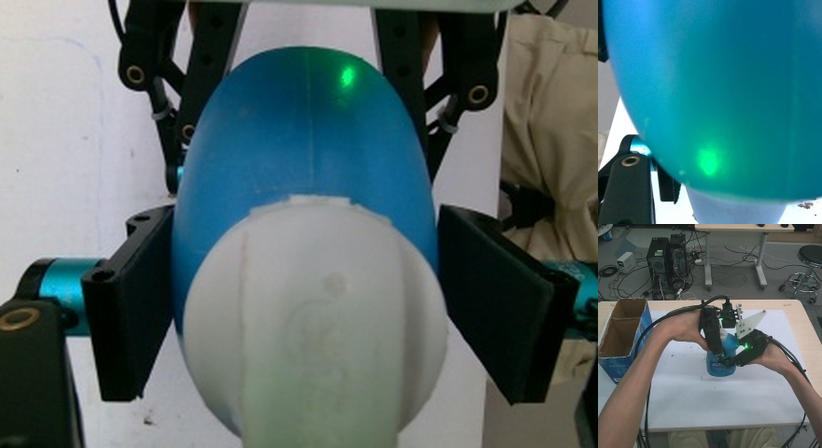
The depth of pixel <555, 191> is 459 mm.
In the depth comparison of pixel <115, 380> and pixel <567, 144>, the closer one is pixel <115, 380>.
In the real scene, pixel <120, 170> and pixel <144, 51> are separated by 202 mm, point to point.
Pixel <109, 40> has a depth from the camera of 300 mm.
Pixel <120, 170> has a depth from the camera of 303 mm.
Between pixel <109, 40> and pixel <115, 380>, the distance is 303 mm.
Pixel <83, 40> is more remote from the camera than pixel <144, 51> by 177 mm.
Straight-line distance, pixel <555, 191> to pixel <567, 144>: 55 mm.
